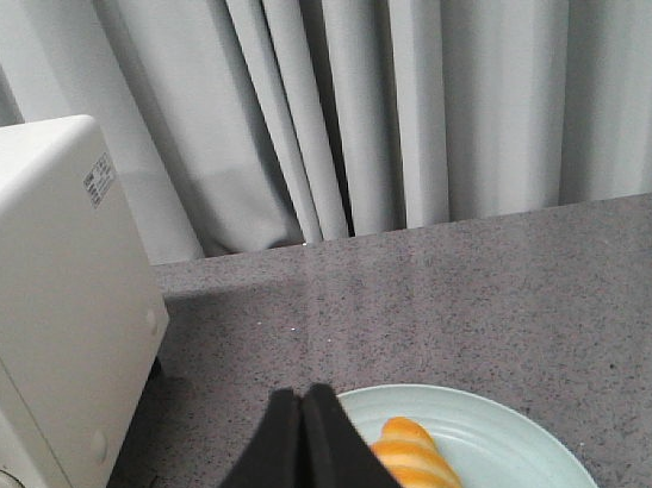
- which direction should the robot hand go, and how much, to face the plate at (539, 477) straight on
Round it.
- Go 13 cm to the right and 15 cm down.
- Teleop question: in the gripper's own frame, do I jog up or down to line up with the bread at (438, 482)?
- To aim directly at the bread at (438, 482), the end effector must shift, in its own frame, down.
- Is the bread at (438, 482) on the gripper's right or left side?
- Right, as far as I can tell.
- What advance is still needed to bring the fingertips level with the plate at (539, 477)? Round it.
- 17 cm in the pointing direction.
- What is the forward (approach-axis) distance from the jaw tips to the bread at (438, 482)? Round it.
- Approx. 14 cm.
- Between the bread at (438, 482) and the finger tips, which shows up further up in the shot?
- The finger tips are further up in the shot.
